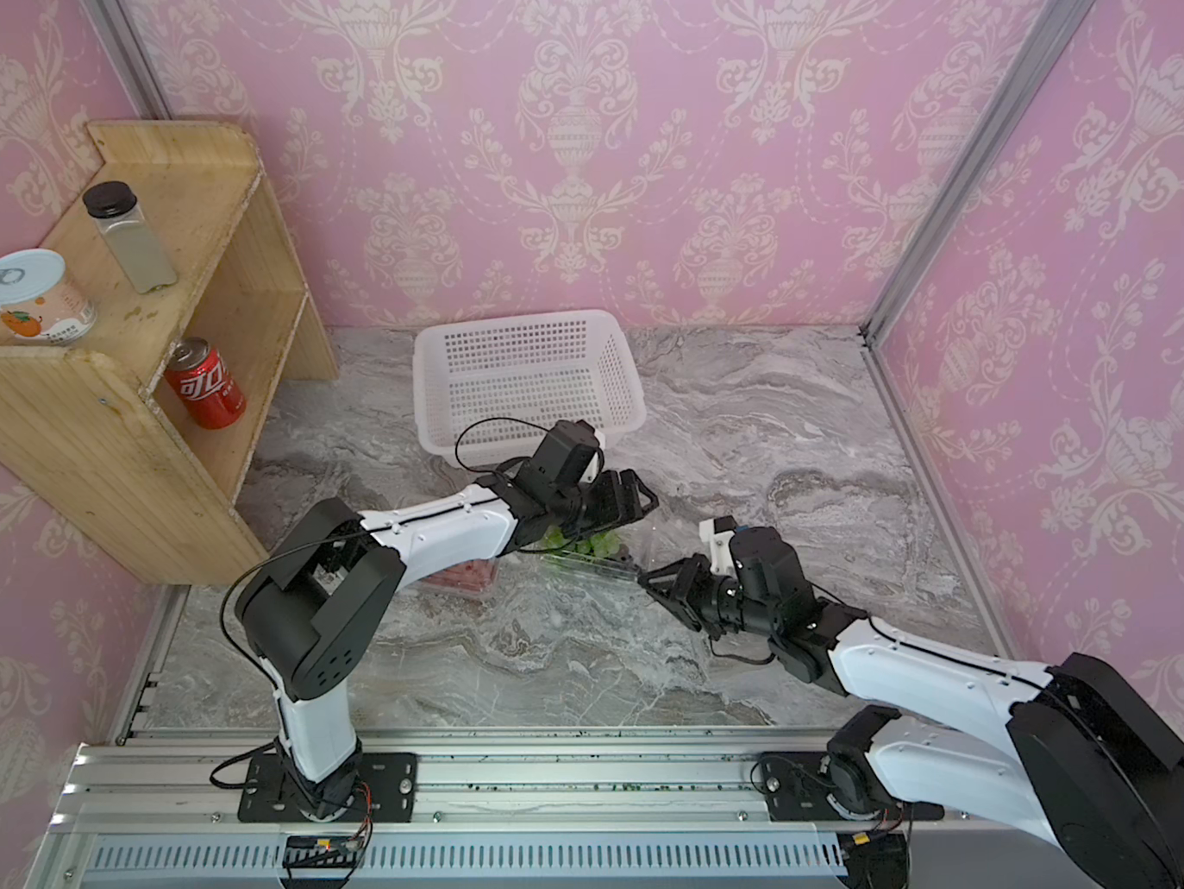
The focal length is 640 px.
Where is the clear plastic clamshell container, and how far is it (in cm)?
(471, 567), 86.5 cm
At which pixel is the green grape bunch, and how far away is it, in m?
(603, 545), 0.894 m
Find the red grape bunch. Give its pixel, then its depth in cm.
(475, 574), 85.9 cm
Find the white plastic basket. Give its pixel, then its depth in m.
(482, 387), 1.137 m
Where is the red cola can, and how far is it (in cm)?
(214, 399), 77.3 cm
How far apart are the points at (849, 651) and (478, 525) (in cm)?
36.8
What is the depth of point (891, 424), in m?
1.11
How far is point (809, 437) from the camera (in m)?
1.07
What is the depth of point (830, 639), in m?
0.62
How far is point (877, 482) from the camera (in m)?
1.02
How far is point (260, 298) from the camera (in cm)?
98.3
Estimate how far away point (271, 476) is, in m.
1.03
